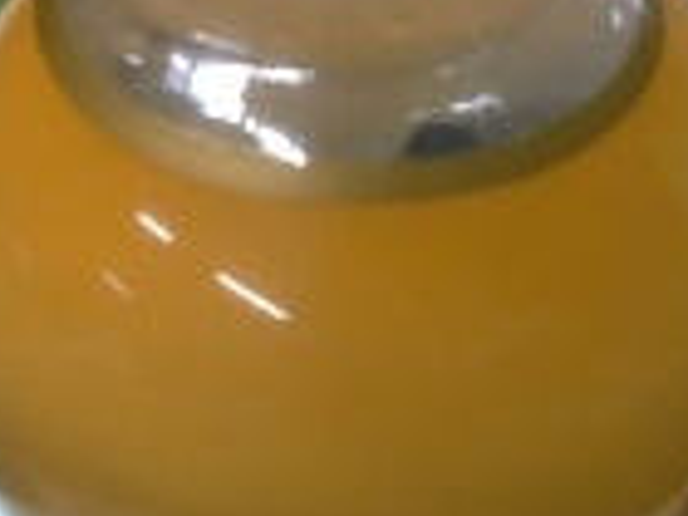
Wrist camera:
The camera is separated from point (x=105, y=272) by 6.1 centimeters.
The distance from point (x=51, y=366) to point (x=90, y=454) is 0.6 centimeters.
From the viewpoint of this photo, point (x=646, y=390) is 6.4 centimeters away.
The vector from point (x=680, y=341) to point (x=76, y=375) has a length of 3.5 centimeters.
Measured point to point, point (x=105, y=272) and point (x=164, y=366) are 0.6 centimeters apart.
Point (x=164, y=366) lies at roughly 6.0 centimeters from the camera.
